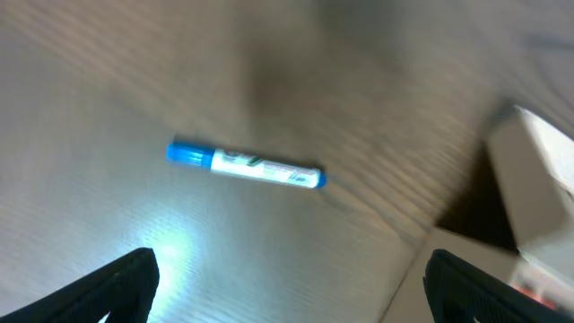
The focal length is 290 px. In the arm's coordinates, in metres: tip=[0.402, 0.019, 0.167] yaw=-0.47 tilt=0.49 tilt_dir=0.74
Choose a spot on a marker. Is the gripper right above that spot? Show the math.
Marker: at (238, 164)
Going straight down, the gripper lands at: (252, 197)
Error right in the picture ≈ -0.013 m
Error up in the picture ≈ 0.030 m
Picture right, in the arm's axes = (cos(yaw), sin(yaw)) = (cos(-0.47), sin(-0.47)) = (0.892, -0.453)
Picture up, in the arm's axes = (-sin(yaw), cos(yaw)) = (0.453, 0.892)
Move = error right · picture right + error up · picture up = -0.013 · (0.892, -0.453) + 0.030 · (0.453, 0.892) = (0.002, 0.033) m
Goal = tip + move = (0.402, 0.019) + (0.002, 0.033) = (0.404, 0.052) m
Distance to move = √(0.002² + 0.033²) = 0.033 m
Lined up (within 0.02 m)? 0.033 ≥ 0.02, so no
